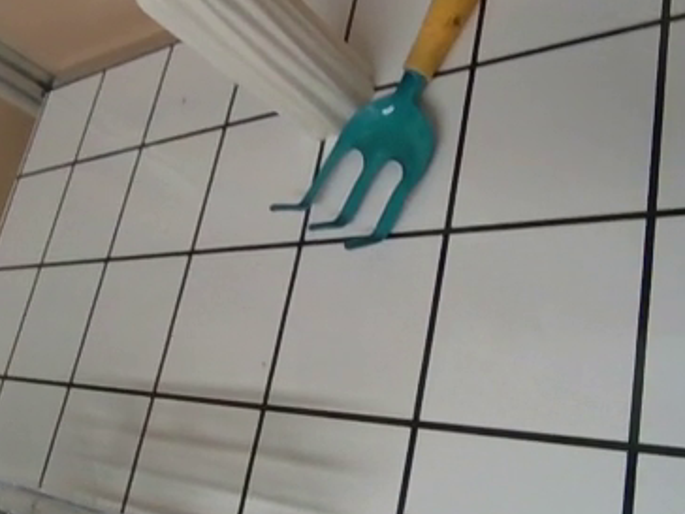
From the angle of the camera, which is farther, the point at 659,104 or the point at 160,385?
the point at 160,385

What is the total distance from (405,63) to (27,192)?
0.436m

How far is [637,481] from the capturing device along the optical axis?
0.288m

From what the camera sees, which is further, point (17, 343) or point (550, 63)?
point (17, 343)

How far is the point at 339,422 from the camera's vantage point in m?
0.381

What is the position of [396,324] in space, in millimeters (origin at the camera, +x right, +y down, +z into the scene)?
(27, 35, 383)

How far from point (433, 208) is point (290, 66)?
4.35 inches

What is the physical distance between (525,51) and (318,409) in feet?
0.715

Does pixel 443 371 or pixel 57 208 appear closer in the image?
pixel 443 371

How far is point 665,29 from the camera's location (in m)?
0.357

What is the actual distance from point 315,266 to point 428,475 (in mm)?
143

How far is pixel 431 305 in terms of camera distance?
1.228ft

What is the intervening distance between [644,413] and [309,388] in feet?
0.565

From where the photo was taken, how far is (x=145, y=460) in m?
0.456

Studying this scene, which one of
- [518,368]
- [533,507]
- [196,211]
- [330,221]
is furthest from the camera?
[196,211]

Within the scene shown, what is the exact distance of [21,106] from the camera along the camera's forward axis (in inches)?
31.46

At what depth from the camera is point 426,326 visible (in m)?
0.372

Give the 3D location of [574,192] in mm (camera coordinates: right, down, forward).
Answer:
(107, -29, 352)

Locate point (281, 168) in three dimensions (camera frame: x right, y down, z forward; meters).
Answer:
(-0.040, -0.057, 0.485)

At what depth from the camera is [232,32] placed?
38.2cm

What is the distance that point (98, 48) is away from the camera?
0.723m

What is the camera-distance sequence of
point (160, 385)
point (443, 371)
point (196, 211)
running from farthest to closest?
point (196, 211) → point (160, 385) → point (443, 371)

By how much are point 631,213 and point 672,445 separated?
0.332ft
